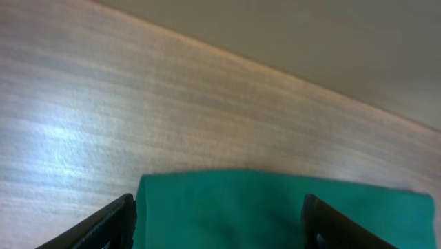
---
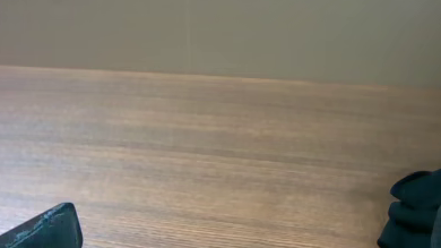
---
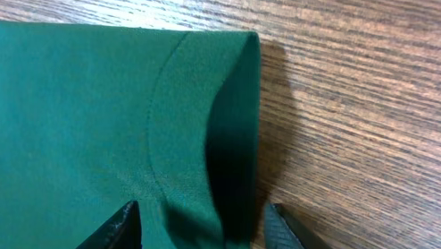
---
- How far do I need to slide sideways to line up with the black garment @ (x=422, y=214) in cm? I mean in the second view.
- Approximately 13 cm to the right.
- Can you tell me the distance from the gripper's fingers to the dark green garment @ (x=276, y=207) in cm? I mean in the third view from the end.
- 25 cm away.
